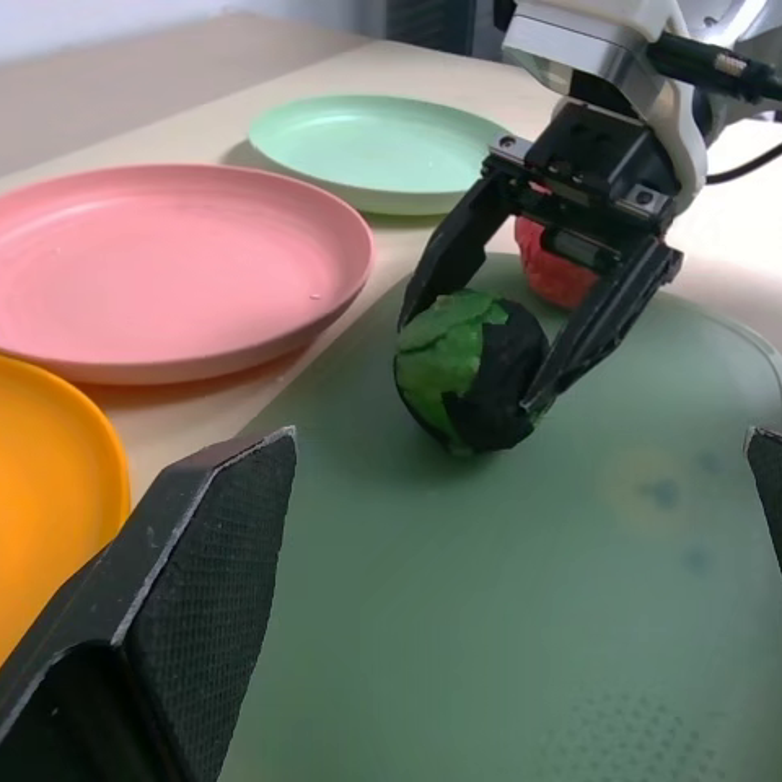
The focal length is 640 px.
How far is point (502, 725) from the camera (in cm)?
17.5
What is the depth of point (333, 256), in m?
0.340
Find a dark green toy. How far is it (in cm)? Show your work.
Pixel: (470, 354)
Edges: (463, 454), (476, 291)
Size in pixels = √((476 − 463)² + (454 − 291)²) = 164 px
True size ≈ 5.8 cm
Distance = focal length × true size / size in pixels = 640 × 5.8 / 164 = 22.6 cm
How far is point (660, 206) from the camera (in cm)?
21.7
